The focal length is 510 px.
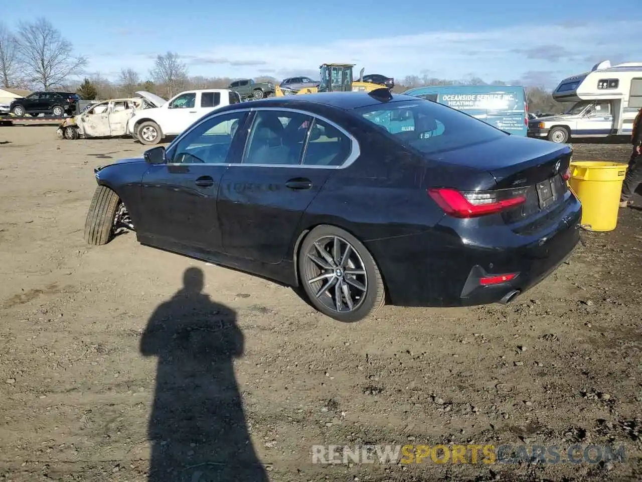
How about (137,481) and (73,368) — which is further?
(73,368)

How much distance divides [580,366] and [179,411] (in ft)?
7.95

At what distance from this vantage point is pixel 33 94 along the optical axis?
34.9 metres

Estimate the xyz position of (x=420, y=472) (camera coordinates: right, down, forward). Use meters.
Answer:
(0.46, 1.07, 2.36)

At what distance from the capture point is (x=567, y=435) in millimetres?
2537

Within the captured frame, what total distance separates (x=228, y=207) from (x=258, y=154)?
1.64 feet

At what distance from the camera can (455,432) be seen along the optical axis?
2.61 m

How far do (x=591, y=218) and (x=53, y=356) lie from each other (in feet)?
18.1

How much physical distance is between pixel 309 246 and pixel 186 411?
4.84 ft

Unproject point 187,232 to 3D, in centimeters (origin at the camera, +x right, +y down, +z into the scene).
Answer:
(-122, -8, 466)

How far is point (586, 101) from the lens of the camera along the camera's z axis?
19109 millimetres

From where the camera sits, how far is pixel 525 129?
44.8 feet

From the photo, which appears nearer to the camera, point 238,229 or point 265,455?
point 265,455

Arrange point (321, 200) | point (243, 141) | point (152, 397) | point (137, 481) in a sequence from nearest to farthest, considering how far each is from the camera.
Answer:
point (137, 481) < point (152, 397) < point (321, 200) < point (243, 141)

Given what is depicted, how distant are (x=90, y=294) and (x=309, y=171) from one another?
93.1 inches

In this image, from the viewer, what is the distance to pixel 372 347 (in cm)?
351

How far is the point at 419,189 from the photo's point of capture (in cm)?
322

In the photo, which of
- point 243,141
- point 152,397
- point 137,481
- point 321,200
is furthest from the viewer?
point 243,141

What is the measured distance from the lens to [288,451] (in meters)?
2.53

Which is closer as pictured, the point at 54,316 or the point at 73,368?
the point at 73,368

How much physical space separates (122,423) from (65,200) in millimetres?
6663

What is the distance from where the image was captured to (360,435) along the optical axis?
263 centimetres

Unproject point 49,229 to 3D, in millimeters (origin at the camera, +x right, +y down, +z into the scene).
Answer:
(-3533, -147, 6629)
